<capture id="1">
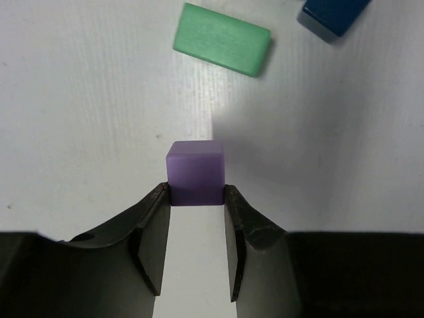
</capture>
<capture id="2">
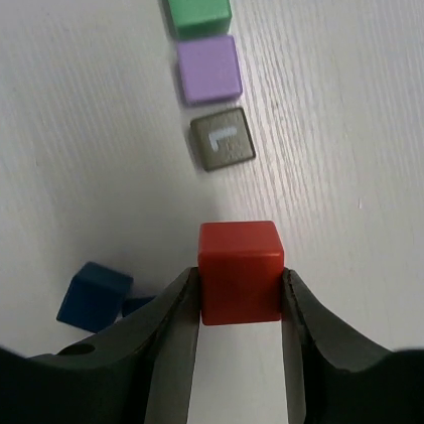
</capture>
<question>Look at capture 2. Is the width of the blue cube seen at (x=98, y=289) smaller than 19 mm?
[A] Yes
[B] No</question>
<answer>B</answer>
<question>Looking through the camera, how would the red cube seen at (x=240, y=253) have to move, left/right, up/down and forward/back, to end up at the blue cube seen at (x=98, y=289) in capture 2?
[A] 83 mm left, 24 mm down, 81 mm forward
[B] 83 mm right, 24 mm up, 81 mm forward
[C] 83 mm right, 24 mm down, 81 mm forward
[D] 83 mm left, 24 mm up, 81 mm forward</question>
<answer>A</answer>
